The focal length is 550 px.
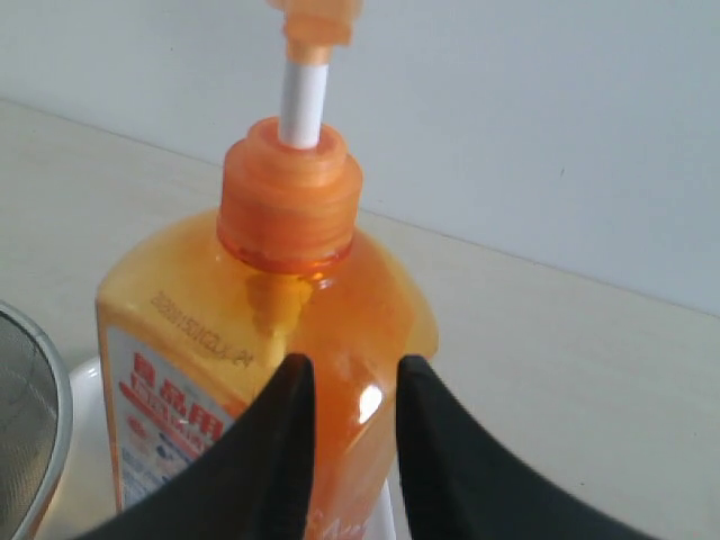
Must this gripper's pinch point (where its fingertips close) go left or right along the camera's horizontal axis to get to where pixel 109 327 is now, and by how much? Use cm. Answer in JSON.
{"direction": "left", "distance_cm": 6.5}

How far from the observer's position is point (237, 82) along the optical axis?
0.534 m

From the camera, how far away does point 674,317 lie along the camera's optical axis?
1.727 feet

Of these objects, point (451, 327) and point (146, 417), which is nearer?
point (146, 417)

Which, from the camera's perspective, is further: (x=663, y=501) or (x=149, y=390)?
(x=663, y=501)

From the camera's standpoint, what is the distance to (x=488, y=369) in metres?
0.431

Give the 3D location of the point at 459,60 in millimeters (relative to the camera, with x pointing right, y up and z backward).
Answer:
(84, 156, -462)

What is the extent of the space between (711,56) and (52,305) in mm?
517

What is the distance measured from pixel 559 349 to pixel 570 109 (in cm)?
19.9

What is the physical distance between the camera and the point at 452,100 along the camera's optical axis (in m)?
0.483

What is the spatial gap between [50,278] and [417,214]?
1.084 ft

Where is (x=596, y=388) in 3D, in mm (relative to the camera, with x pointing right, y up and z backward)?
(185, -109, -434)

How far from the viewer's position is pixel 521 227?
1.766 feet

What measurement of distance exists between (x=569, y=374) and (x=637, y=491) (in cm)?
9.8

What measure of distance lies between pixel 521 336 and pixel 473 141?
0.582 ft

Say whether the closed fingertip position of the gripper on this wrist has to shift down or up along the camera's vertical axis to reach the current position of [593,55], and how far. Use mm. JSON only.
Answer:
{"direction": "up", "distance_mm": 181}

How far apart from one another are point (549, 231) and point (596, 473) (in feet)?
0.760

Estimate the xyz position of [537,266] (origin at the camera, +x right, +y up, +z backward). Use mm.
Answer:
(179, -18, -557)

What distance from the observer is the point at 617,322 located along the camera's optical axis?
0.507 metres

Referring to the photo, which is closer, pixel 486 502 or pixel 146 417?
pixel 486 502

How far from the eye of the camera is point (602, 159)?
47.8 cm

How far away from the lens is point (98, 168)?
566mm

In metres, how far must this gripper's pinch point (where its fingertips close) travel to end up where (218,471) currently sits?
0.050

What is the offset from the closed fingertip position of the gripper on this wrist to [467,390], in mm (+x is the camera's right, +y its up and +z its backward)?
(81, -73, -290)

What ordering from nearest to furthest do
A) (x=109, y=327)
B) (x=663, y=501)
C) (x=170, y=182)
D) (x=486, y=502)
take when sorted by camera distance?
(x=486, y=502) → (x=109, y=327) → (x=663, y=501) → (x=170, y=182)

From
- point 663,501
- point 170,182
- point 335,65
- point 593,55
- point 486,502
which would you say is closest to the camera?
point 486,502

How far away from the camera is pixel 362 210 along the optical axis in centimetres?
58.0
